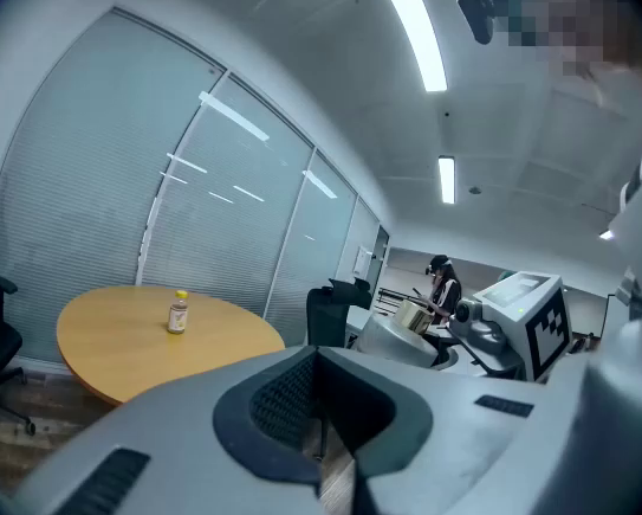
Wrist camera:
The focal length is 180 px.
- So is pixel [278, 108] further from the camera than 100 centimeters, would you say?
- Yes
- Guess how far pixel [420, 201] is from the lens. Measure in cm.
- Approximately 388.6 centimeters.
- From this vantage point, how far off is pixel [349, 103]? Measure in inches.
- Approximately 80.3 inches.
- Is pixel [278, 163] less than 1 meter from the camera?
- No
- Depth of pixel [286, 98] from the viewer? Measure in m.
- I'd say 1.395 meters.
